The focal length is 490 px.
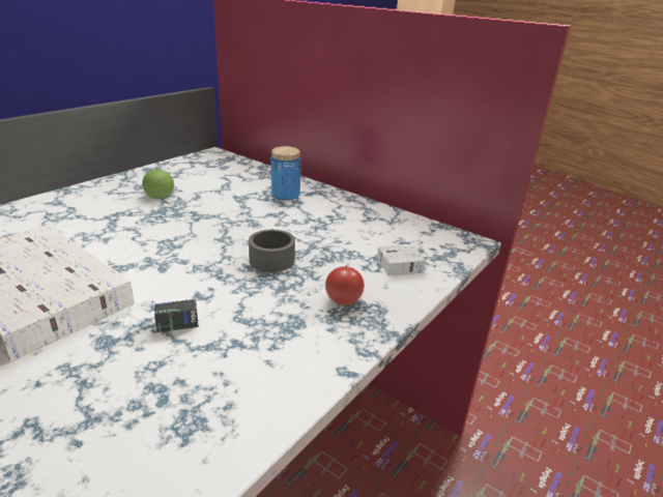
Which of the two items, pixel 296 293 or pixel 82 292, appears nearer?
pixel 82 292

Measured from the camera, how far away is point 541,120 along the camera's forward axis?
3.300ft

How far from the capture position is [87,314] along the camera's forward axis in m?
0.770

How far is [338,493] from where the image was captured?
1.281 m

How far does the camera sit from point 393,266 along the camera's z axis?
3.112 ft

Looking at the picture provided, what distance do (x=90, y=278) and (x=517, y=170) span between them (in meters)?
0.884

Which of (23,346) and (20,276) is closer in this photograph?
(23,346)

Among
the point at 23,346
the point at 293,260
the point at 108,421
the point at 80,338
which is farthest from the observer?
the point at 293,260

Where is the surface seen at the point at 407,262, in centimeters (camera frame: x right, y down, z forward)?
(14.9, 2.7, 95.2)

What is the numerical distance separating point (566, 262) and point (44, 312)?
2.351 meters

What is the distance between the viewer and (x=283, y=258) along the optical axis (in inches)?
37.01

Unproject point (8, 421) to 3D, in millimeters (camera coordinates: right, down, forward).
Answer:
(-405, 218, 609)

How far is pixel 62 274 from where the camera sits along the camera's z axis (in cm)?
81.6

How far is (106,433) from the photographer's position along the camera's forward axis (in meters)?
0.601

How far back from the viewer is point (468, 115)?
1096 mm

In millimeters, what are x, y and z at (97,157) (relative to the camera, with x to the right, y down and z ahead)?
(-626, -243, 1300)

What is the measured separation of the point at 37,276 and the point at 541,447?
54.78 inches

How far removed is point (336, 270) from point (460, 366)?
0.697 metres

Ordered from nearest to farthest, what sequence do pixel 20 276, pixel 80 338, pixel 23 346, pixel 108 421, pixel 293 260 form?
pixel 108 421 → pixel 23 346 → pixel 80 338 → pixel 20 276 → pixel 293 260

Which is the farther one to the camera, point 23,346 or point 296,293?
point 296,293

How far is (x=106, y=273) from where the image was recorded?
0.826 meters

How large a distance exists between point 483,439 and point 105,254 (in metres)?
1.174

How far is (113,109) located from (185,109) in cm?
23.3
